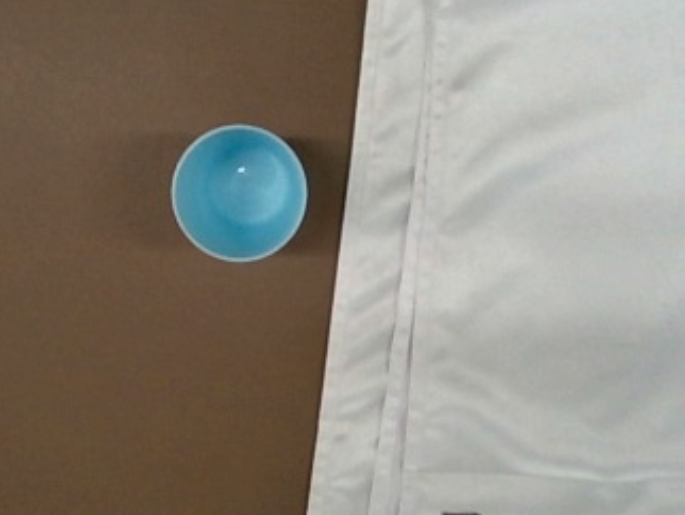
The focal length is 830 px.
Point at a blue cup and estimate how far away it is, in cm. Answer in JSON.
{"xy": [237, 188], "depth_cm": 54.5}
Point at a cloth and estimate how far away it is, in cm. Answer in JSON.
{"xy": [630, 320], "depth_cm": 53.9}
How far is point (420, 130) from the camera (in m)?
0.532
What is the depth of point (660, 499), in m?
0.551
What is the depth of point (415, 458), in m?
0.557
